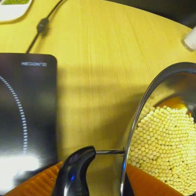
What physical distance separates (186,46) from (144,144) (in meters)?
0.419

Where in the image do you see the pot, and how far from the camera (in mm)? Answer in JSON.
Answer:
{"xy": [187, 135], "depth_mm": 208}

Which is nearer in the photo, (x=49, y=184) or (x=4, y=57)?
(x=49, y=184)

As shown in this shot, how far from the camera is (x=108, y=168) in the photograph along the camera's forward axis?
21.7 centimetres

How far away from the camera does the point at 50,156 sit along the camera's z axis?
0.153m

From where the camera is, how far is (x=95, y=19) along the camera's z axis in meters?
0.349

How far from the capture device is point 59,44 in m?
0.285

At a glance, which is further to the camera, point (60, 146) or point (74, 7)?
point (74, 7)

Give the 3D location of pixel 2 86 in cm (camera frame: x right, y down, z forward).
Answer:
(-11.6, -1.6, 16.8)

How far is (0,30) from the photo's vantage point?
0.254 metres

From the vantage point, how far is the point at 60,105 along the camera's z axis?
24.0 cm

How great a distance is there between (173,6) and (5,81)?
0.550 metres

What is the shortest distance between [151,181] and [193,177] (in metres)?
0.143

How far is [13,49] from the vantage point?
0.248 m

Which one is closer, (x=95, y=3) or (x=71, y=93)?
(x=71, y=93)

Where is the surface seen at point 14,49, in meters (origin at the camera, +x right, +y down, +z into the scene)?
(-0.153, -0.101, 0.249)

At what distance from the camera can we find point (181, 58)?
1.313 ft

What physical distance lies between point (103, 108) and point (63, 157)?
11.0 centimetres
